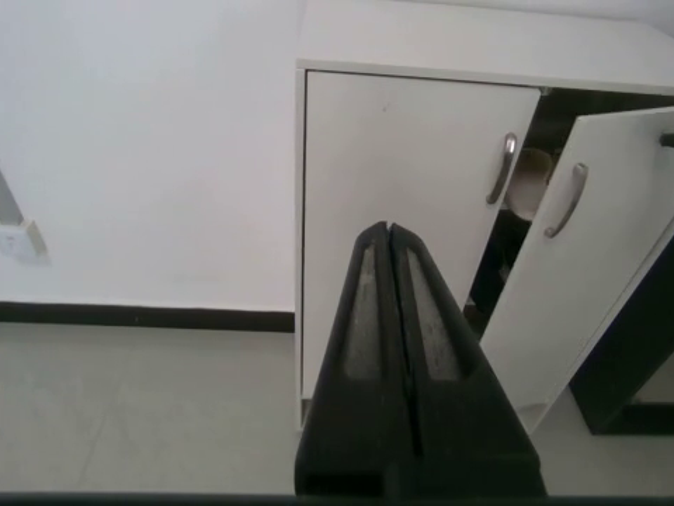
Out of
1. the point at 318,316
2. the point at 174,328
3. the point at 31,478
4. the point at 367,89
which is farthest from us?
the point at 174,328

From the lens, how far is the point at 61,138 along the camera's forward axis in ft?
2.583

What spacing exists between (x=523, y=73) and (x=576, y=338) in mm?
477

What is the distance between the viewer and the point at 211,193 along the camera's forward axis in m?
0.855

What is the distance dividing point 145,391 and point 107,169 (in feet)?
1.523

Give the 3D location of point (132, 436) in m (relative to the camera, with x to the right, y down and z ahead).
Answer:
(-0.401, 0.359, 0.908)

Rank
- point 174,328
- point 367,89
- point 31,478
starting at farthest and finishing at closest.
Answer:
1. point 174,328
2. point 31,478
3. point 367,89

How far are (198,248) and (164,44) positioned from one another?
0.391 m

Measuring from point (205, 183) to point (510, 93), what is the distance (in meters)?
0.564

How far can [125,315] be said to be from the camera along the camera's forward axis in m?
1.058

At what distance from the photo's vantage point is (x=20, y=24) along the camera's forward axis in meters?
0.675

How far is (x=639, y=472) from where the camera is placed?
3.065 feet

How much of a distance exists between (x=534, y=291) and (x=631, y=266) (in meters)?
0.138

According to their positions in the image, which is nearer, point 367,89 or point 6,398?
point 367,89

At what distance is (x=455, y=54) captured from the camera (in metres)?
0.474

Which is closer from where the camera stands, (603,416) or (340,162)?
(340,162)

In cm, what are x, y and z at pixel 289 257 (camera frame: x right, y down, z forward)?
(-9.8, 0.9, 95.6)

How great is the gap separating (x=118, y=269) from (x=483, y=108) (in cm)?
81.6

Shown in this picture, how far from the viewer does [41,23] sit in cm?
67.3

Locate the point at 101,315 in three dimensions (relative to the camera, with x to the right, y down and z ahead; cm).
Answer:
(-53.5, 14.1, 105.7)

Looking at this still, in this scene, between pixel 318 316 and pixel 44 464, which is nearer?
pixel 318 316

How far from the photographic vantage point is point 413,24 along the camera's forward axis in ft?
1.799

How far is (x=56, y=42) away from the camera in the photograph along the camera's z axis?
69.0 cm
